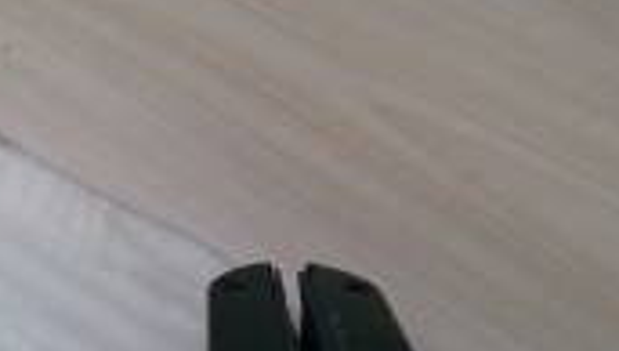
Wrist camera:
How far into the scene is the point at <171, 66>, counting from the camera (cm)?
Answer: 18.9 centimetres
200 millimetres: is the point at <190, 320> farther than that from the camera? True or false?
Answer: false
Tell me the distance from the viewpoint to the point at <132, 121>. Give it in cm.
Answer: 17.8 centimetres
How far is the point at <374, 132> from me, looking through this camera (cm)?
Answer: 18.3 centimetres
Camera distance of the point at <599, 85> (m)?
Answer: 0.198 metres
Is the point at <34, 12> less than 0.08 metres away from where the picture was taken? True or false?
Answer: false
